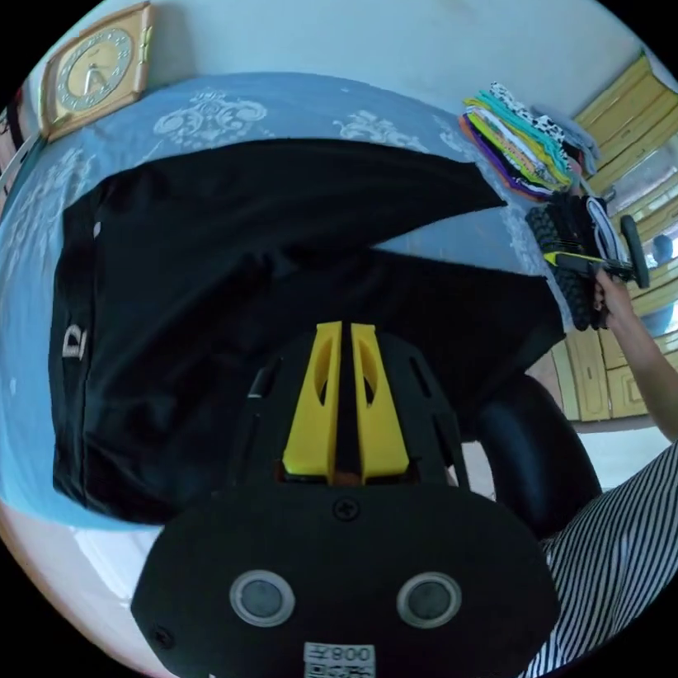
1. Find the distance between the spot at (507, 281) and the black pants at (219, 261). [inches]
In the real scene, the spot at (507, 281) and the black pants at (219, 261) are separated by 22.5 in, point to point.
2. So how far away from us is the black pants at (219, 261) in this picture, in inches?
In camera coordinates, the black pants at (219, 261) have a depth of 10.0 in.
3. At what distance from the camera does the spot at (507, 281) appear, in inches?
The spot at (507, 281) lies at roughly 17.4 in from the camera.
4. Please estimate how far the spot at (538, 327) lies from the spot at (334, 176). [inches]
In the real scene, the spot at (538, 327) and the spot at (334, 176) are separated by 22.3 in, point to point.
5. Tell me the distance from the camera to the spot at (246, 219). [inches]
Judging by eye, the spot at (246, 219) is 11.3 in from the camera.
6. Find which of the spot at (334, 176) and the spot at (538, 327) lies farther from the camera.
Comparing the spot at (334, 176) with the spot at (538, 327), the object at greater depth is the spot at (538, 327).
7. Is the spot at (270, 403) or the spot at (307, 157) the nearer one?
Measured from the camera, the closer of the spot at (270, 403) and the spot at (307, 157) is the spot at (270, 403).
8. Next, the distance between the spot at (307, 157) and the spot at (246, 219). [inches]
Taking depth into account, the spot at (307, 157) and the spot at (246, 219) are 8.1 in apart.
